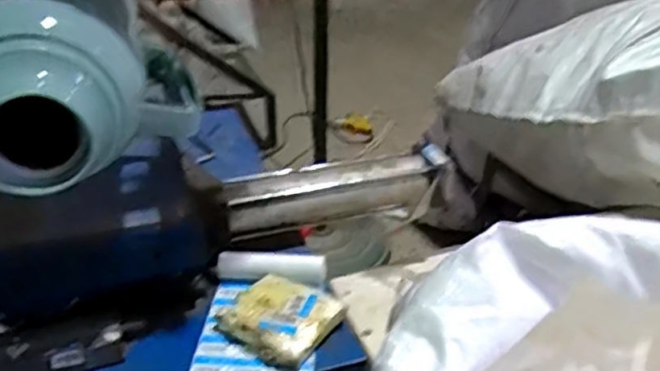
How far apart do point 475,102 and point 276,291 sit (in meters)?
0.674

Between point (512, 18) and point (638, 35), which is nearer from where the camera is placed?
point (638, 35)

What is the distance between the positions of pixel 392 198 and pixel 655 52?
49.6 centimetres

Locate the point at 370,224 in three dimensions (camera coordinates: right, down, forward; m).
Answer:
(0.115, 0.110, 1.830)

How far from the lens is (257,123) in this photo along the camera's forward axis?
7.710 feet

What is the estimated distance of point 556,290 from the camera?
1.657ft

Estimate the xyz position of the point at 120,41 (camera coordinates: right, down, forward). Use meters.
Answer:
(-0.158, -0.108, 0.485)

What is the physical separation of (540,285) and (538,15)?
1209 mm

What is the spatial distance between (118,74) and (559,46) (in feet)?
2.723

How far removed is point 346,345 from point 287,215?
0.528ft

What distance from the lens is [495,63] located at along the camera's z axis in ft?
3.920

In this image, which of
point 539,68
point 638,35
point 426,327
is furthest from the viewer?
point 539,68

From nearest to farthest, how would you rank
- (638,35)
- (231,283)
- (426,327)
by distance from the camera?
(426,327)
(231,283)
(638,35)

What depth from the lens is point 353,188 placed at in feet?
2.442

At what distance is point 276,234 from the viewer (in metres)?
0.743

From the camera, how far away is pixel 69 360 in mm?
569

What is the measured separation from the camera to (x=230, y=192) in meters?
0.693

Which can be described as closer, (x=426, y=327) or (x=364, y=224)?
(x=426, y=327)

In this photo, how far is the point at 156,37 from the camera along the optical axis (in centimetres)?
69.2

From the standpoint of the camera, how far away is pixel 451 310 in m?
0.454

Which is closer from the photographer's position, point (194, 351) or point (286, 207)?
point (194, 351)

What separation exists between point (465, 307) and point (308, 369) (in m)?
0.193

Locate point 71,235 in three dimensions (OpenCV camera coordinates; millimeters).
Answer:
(-245, 47, 610)
